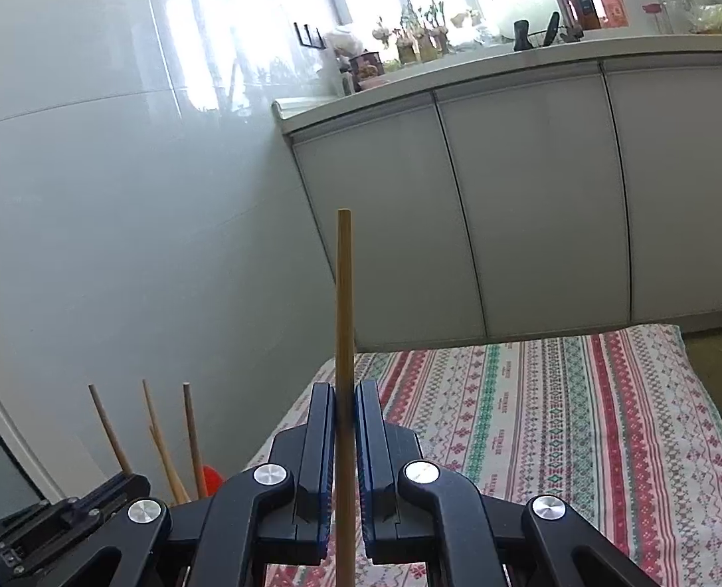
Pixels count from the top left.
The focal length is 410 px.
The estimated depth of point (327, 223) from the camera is 1.11 metres.
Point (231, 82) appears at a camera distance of 0.84 metres.
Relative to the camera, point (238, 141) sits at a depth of 0.86 metres.
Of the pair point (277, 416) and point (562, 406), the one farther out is point (277, 416).
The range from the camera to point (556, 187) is 0.85 metres.
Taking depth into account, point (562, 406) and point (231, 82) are 0.94 metres apart.
